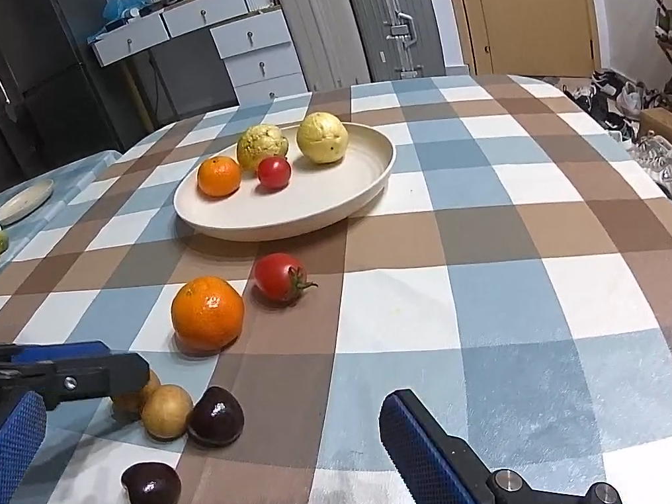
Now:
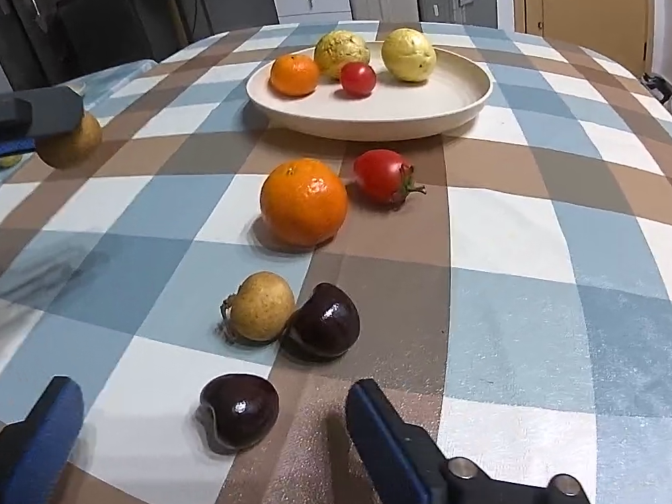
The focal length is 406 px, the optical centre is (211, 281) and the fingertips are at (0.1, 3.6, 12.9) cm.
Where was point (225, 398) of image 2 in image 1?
[138, 481]
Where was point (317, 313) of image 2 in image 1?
[205, 413]
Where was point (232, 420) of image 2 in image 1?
[144, 496]
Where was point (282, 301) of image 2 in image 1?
[178, 407]
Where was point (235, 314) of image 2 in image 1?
[145, 418]
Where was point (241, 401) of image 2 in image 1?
[150, 482]
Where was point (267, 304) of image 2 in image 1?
[164, 411]
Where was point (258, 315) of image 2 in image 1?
[158, 419]
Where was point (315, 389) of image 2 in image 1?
[211, 469]
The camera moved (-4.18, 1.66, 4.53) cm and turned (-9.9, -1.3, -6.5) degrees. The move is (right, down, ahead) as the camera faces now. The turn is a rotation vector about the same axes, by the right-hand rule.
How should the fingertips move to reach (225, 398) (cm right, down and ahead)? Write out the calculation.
Same point in image 1: (138, 481)
Lens distortion: too large to triangulate
Depth ≈ 12.4 cm
Right of the camera = (x - centre x) * depth / focal length = (225 - 211) * 12.4 / 406 = 0.4 cm
Down from the camera = (y - centre y) * depth / focal length = (398 - 281) * 12.4 / 406 = 3.6 cm
From the fingertips = (right, down, depth) - fingertips = (0.4, 3.6, 12.4) - (0.1, 3.6, 12.9) = (0.3, 0.0, -0.5) cm
Between the fingers? yes
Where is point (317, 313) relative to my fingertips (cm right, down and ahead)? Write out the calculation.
Same point in image 1: (205, 413)
Lens distortion: small
Corrected for the turn = (205, 413) rotated by (9.9, 1.3, 6.5) degrees = (204, 338)
Disparity in x = 204 - 317 = -113 px
Pixels from centre = 204 - 211 = -7 px
Depth = (focal length * move right - pixels from centre * move ahead) / disparity = (406 * (-4.18) - (-7) * 4.53) / (-113) = (-1697.08 - (-31.71)) / (-113) = -1665.37 / (-113) = 14.7 cm
Right of the camera = (x - centre x) * depth / focal length = (317 - 211) * 14.7 / 406 = 3.8 cm
Down from the camera = (y - centre y) * depth / focal length = (313 - 281) * 14.7 / 406 = 1.2 cm
From the fingertips = (right, down, depth) - fingertips = (3.8, 1.2, 14.7) - (0.1, 3.6, 12.9) = (3.7, -2.4, 1.8) cm
Between the fingers? no
